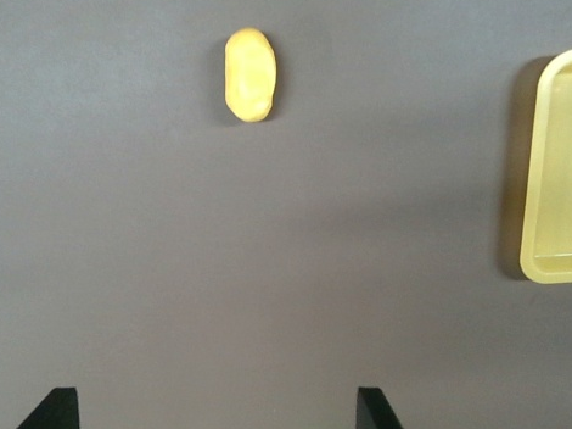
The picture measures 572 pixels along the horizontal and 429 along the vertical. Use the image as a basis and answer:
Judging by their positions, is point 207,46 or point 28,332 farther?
point 28,332

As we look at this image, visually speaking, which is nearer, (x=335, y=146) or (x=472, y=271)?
(x=335, y=146)

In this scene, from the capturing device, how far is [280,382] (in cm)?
61.9

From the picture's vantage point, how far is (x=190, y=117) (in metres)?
0.532

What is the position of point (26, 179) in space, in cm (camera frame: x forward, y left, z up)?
(53.9, 30.9, 4.2)

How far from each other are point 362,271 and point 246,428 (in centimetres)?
27.5

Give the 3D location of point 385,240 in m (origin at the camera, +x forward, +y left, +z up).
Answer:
(0.578, -0.118, -0.032)

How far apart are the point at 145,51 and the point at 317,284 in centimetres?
33.5

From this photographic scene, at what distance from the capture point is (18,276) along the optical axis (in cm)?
56.7

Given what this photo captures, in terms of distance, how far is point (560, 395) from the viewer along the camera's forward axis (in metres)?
0.638

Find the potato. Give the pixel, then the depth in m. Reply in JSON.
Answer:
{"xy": [250, 72], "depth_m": 0.463}

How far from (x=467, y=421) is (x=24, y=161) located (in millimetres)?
660

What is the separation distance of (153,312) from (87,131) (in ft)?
0.775

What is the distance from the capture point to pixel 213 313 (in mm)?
591

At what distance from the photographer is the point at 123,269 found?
571mm

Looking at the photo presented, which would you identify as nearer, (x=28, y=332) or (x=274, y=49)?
(x=274, y=49)

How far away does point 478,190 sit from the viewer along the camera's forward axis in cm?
56.8

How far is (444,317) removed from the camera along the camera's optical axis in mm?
606
